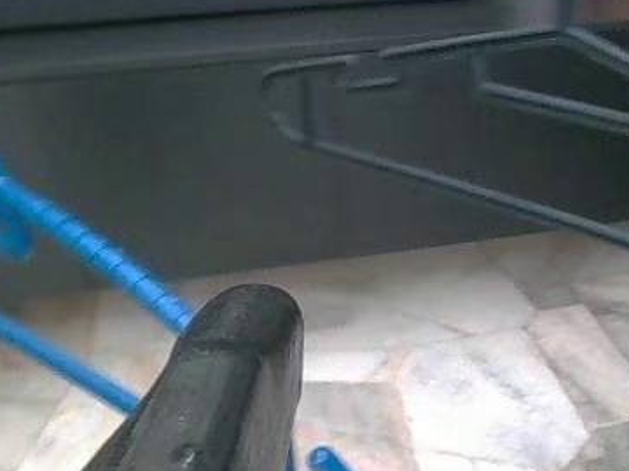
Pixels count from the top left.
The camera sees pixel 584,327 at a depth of 121 centimeters.
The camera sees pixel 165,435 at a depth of 7 centimeters.
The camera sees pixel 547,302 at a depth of 127 centimeters.
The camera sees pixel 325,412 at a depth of 111 centimeters.
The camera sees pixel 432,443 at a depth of 104 centimeters.
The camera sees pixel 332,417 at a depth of 110 centimeters.
